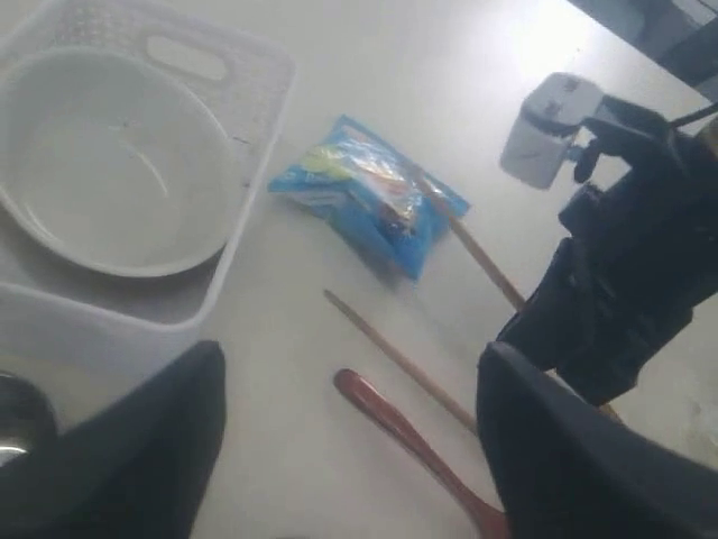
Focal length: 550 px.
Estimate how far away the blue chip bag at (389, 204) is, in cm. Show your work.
True size ≈ 11.3 cm
Opposite edges: (308, 152), (438, 236)
Size in the image = √((438 - 308)² + (236 - 152)²) = 155 px
Depth = focal length · true size / size in the image = 550 · 11.3 / 155 = 40.1 cm
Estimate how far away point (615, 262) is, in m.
0.276
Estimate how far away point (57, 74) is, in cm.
28.7
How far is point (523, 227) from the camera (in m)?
0.475
